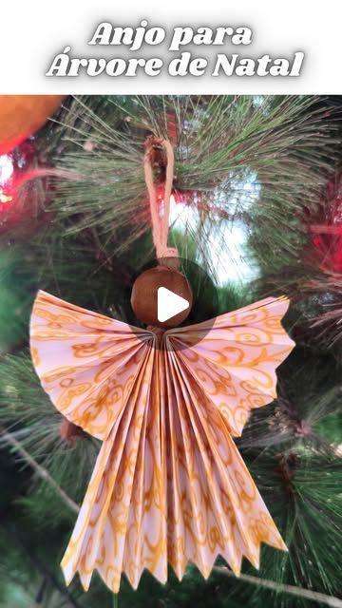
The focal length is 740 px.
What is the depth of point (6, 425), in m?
0.279
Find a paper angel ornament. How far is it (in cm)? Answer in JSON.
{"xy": [163, 426], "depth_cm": 25.0}
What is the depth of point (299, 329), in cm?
27.4
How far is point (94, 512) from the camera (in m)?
0.247
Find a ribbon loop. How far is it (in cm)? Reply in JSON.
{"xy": [165, 210], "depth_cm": 25.4}
